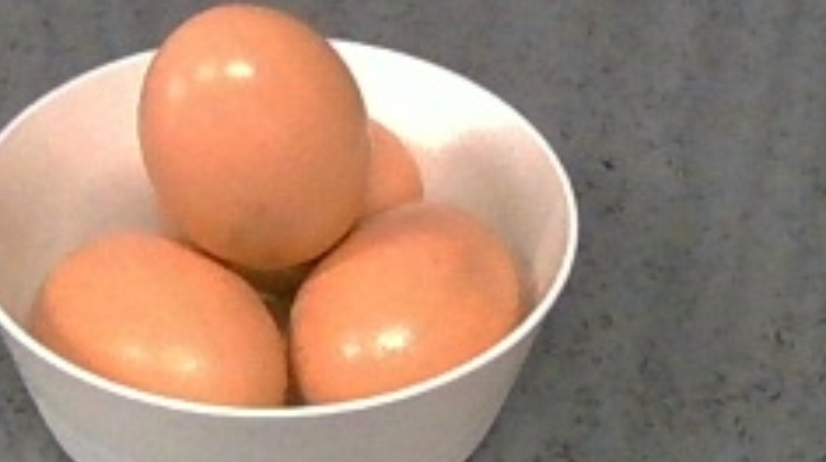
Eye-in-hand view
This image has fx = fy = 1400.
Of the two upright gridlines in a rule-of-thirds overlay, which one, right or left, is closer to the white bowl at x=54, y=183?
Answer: left
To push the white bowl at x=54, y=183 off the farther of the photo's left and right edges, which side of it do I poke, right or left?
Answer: left
